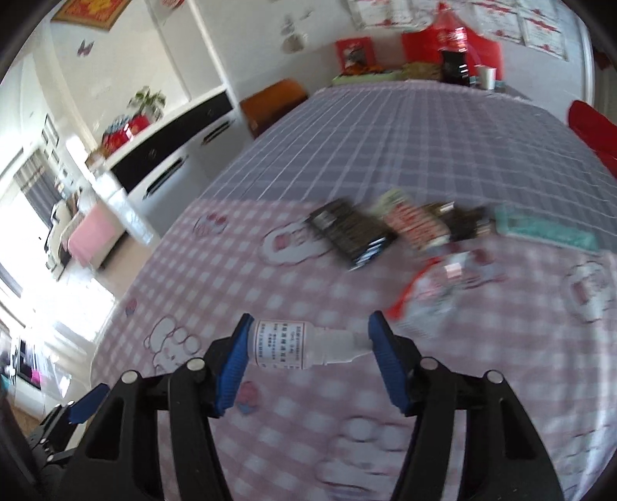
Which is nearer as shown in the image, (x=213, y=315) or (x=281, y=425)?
(x=281, y=425)

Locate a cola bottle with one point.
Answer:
(456, 53)

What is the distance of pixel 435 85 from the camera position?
52.7cm

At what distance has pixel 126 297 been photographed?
0.254m

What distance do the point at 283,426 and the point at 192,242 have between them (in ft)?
0.816

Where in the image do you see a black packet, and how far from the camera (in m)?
[353, 233], 0.205 m

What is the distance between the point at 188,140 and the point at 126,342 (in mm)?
1112

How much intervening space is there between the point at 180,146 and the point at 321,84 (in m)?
0.780

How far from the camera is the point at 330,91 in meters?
0.693

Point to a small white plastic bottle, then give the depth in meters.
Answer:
(297, 345), 0.099 meters

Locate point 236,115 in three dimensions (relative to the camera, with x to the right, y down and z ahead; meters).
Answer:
(-0.449, -0.845, 1.265)

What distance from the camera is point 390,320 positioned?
154mm

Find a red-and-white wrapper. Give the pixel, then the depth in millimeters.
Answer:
(415, 223), 180 millimeters

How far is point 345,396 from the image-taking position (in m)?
0.129

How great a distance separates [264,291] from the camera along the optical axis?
0.203m

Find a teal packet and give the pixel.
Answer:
(545, 231)

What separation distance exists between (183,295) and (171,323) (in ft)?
0.111

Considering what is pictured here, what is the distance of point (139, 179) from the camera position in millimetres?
803

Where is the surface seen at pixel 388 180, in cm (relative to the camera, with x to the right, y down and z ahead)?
(9.4, -8.2, 25.9)

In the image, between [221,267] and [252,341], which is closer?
[252,341]

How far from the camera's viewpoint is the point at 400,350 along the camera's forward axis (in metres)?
0.081

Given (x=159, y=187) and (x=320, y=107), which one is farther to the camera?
(x=159, y=187)

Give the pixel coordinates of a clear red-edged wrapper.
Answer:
(436, 285)
